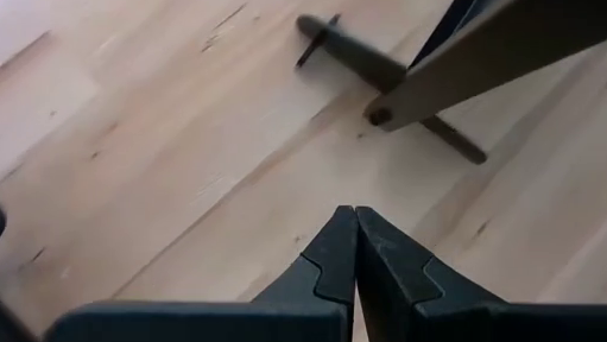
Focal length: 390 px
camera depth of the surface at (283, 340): 0.036 m
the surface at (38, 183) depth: 0.213 m
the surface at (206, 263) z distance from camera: 0.219 m
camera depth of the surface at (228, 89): 0.222 m
